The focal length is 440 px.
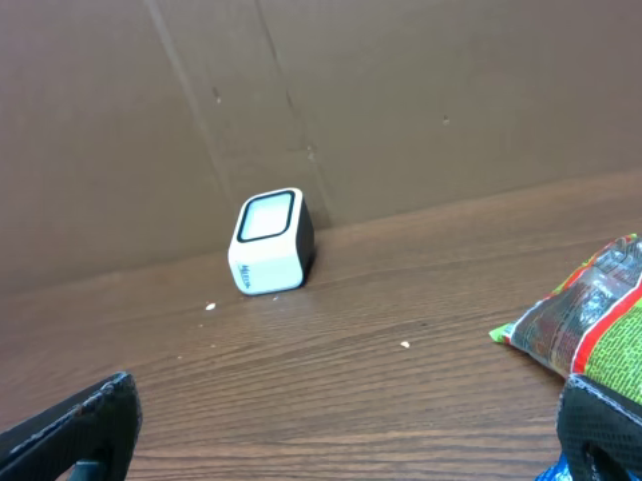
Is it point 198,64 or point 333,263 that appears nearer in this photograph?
point 333,263

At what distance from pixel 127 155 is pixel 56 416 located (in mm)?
686

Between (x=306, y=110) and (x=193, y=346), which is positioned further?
(x=306, y=110)

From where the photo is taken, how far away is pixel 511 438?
0.884 ft

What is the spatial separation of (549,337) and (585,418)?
230 mm

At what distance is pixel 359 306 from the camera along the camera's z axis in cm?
45.6

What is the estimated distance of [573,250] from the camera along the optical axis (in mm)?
421

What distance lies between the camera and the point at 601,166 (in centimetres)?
54.4

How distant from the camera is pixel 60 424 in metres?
0.073

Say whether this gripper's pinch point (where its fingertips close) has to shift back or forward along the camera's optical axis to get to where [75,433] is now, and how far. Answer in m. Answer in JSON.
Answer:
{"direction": "back", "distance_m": 0.018}

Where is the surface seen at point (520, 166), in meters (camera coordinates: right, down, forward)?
(0.270, -0.100, 0.567)

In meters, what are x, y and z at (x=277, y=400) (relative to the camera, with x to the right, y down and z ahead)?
(-0.036, 0.136, 0.372)

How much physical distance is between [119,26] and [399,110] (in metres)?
0.394

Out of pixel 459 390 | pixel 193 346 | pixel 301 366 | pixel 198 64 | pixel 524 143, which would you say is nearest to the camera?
pixel 459 390

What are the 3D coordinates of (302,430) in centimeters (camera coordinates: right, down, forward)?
(-1.3, 14.6, 33.3)

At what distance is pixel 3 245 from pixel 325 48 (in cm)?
71.2

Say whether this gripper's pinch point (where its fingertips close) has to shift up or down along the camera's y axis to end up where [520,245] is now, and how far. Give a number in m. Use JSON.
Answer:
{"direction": "up", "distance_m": 0.029}

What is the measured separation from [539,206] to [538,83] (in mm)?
152

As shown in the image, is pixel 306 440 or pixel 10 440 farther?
pixel 306 440

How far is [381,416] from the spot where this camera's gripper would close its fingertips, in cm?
24.8

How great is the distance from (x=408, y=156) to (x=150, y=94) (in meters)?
0.380

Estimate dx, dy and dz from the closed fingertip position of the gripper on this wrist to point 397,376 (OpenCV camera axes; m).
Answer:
(0.058, 0.076, 0.256)

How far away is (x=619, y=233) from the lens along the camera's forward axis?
1.379ft

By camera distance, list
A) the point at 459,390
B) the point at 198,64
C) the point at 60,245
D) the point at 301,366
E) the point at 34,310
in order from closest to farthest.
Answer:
the point at 459,390 < the point at 301,366 < the point at 198,64 < the point at 34,310 < the point at 60,245

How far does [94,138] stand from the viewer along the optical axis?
0.688 m

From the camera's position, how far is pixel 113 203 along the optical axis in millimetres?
739

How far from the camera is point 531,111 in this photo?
1.746 feet
